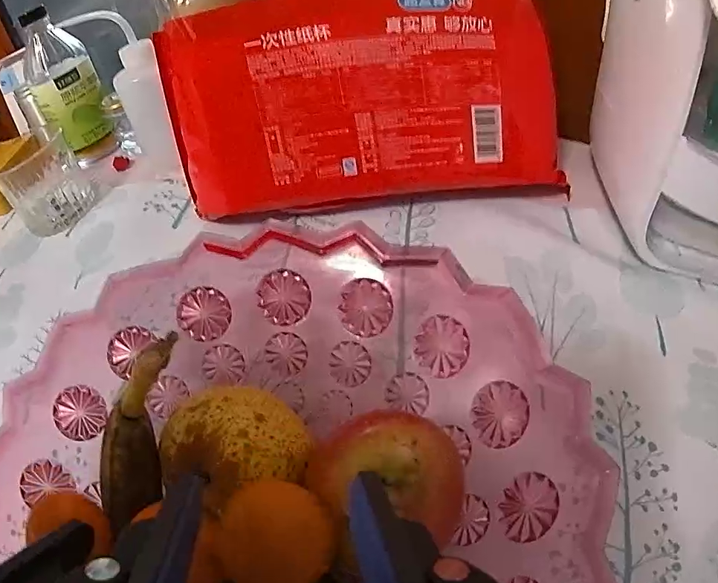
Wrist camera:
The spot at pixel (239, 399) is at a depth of 18 centimeters.
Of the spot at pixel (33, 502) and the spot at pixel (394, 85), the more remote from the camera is the spot at pixel (394, 85).
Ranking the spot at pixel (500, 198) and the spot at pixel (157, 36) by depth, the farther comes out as the spot at pixel (500, 198).
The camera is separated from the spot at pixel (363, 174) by 31 centimeters.
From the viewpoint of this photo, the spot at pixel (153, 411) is 21 centimeters away.
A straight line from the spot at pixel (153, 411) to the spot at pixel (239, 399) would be 7 centimeters long.
